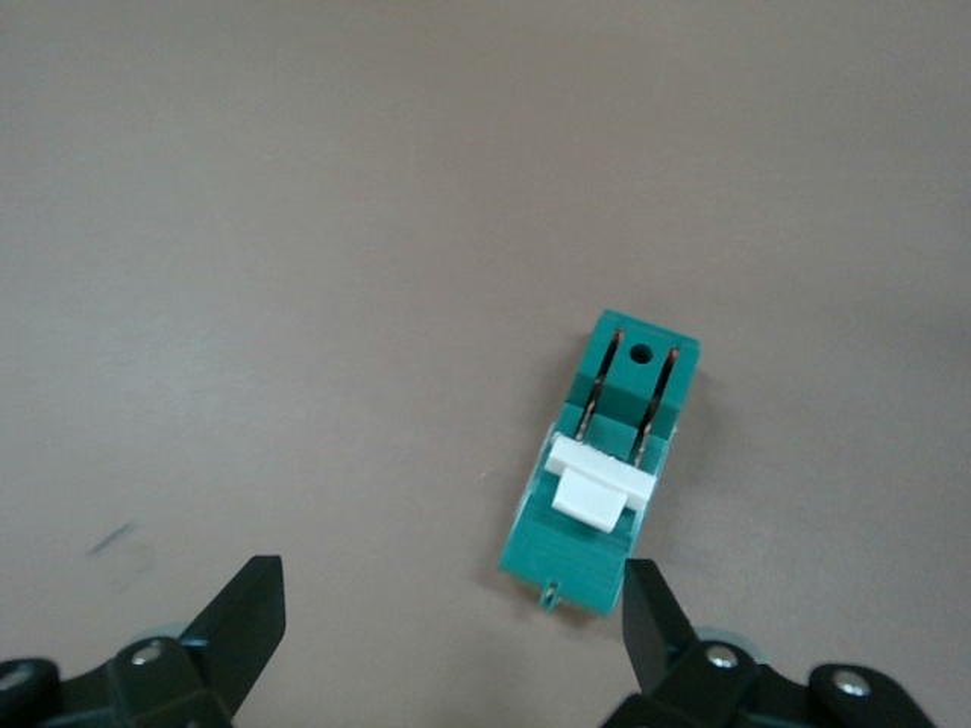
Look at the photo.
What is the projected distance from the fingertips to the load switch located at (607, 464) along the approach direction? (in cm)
4

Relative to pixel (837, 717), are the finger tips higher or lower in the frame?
higher

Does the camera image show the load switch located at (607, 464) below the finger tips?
no

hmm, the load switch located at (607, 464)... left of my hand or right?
right

